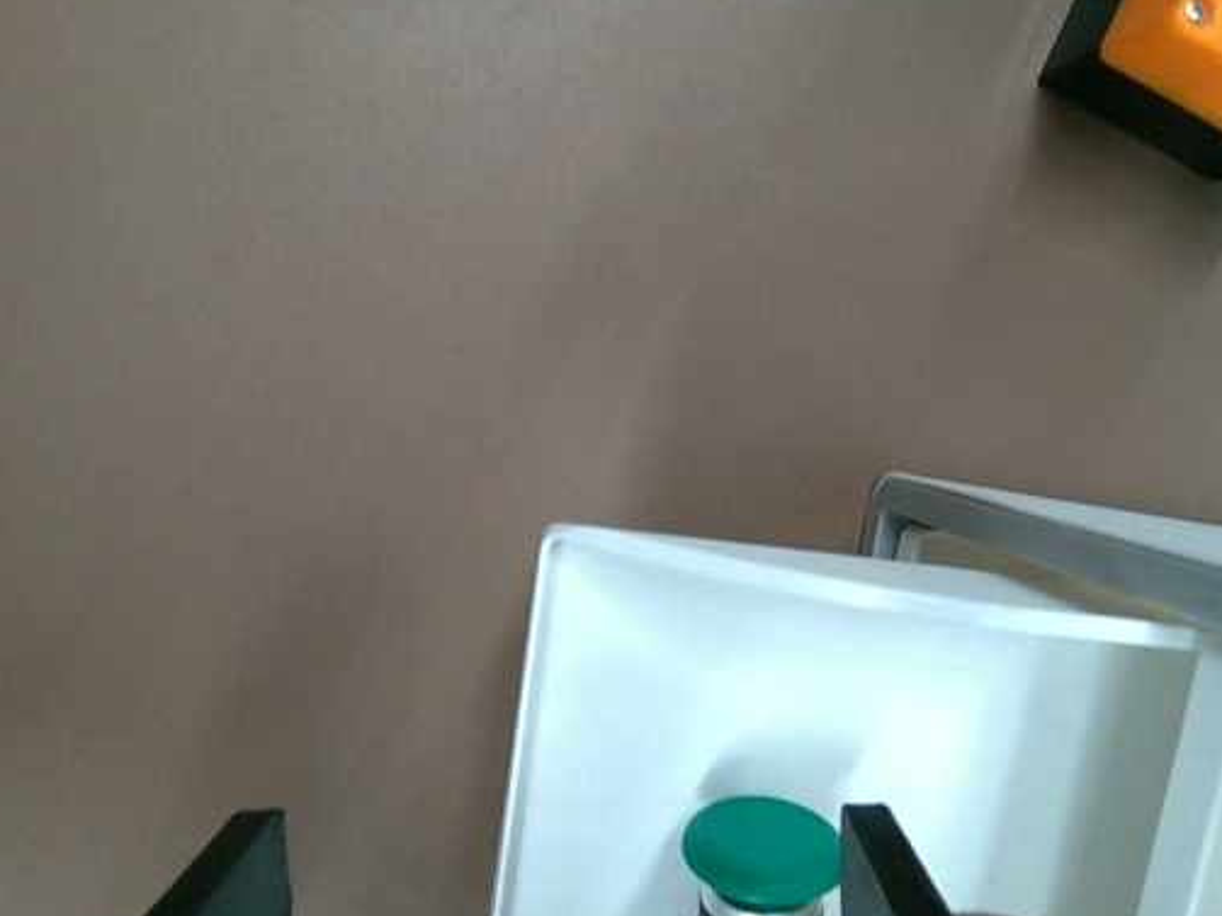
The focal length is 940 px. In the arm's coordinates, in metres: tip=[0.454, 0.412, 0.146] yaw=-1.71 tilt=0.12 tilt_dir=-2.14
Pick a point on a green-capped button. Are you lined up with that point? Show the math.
Green-capped button: at (766, 854)
Going straight down, the gripper lands at: (550, 689)
Offset right in the image ≈ 0.047 m
Offset up in the image ≈ -0.035 m
Image right, in the arm's axes = (cos(yaw), sin(yaw)) = (cos(-1.71), sin(-1.71)) = (-0.139, -0.990)
Image up, in the arm's axes = (-sin(yaw), cos(yaw)) = (0.990, -0.139)
Move = offset right × image right + offset up × image up = 0.047 × (-0.139, -0.990) + (-0.035) × (0.990, -0.139) = (-0.041, -0.042) m
Goal = tip + move = (0.454, 0.412) + (-0.041, -0.042) = (0.413, 0.370) m
Length of the move = √((-0.041)² + (-0.042)²) = 0.059 m
Lined up (within 0.02 m)? 0.059 ≥ 0.02, so no
